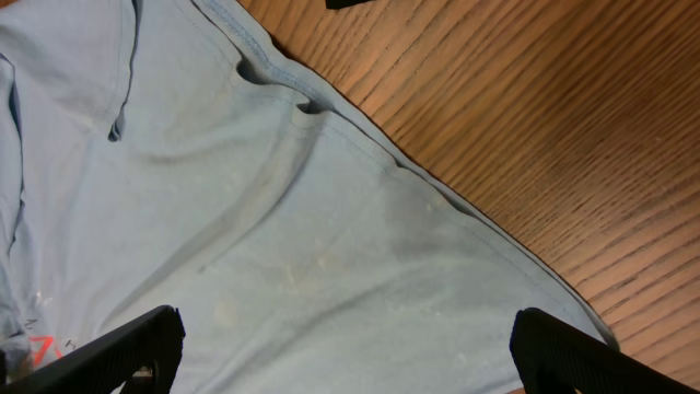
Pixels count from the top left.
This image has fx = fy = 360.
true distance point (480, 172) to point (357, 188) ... 7.4 centimetres
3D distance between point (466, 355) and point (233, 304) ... 18.6 centimetres
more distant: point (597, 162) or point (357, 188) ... point (357, 188)
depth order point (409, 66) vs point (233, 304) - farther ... point (233, 304)
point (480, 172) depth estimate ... 19.7 centimetres
